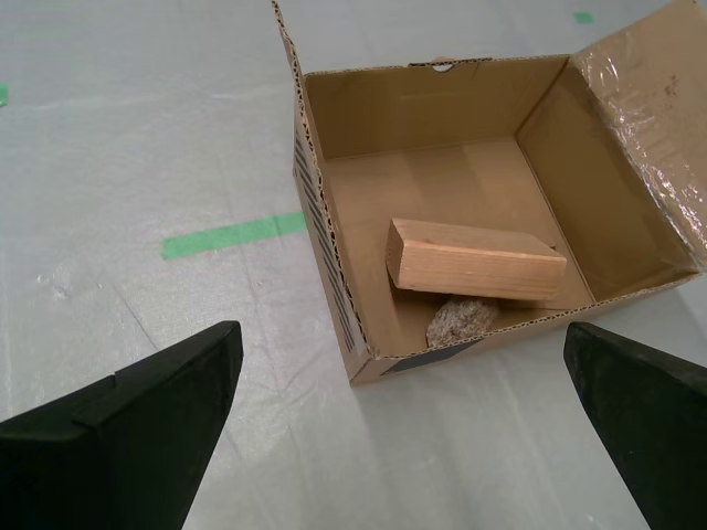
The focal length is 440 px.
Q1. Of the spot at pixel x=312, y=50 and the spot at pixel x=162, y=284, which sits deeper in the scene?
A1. The spot at pixel x=312, y=50 is more distant.

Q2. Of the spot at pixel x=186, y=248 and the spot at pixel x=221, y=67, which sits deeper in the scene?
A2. The spot at pixel x=221, y=67 is more distant.

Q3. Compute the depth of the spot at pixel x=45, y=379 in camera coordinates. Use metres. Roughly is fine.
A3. Around 0.26 metres.

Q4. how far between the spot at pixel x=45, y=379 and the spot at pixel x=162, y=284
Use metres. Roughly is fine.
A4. Straight line: 0.09 metres.

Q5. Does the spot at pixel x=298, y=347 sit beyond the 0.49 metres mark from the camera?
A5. no

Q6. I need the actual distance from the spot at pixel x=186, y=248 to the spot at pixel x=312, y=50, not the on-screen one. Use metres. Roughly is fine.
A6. Just about 0.22 metres.

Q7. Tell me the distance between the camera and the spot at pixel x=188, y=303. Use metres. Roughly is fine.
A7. 0.29 metres from the camera.

